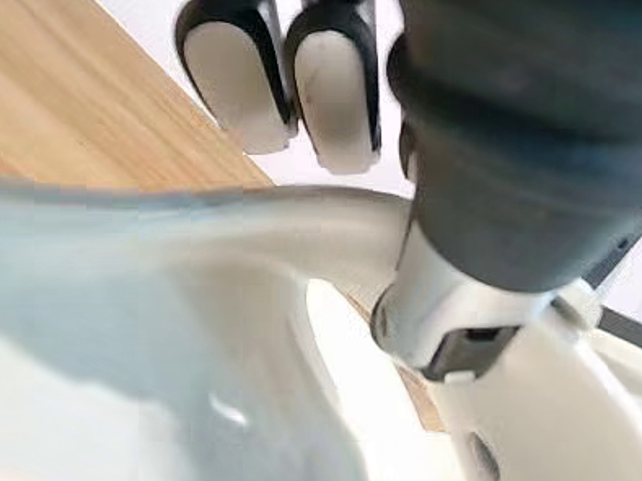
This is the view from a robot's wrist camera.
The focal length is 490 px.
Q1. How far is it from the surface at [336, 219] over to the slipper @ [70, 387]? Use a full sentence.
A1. A string stretched from the surface at [336, 219] to the slipper @ [70, 387] would measure 11.6 cm.

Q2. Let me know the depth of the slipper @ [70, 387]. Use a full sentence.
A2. The slipper @ [70, 387] has a depth from the camera of 17.0 cm.

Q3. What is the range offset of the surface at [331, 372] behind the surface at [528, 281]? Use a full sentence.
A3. Along the viewing axis, the surface at [331, 372] lies beyond the surface at [528, 281] by 11.3 cm.

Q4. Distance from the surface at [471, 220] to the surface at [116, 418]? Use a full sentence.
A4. A straight line from the surface at [116, 418] to the surface at [471, 220] would be 15.5 cm long.

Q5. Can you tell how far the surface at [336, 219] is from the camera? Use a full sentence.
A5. In camera coordinates, the surface at [336, 219] has a depth of 11.0 cm.

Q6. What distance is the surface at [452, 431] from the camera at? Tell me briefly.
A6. The surface at [452, 431] sits 13.0 cm from the camera.

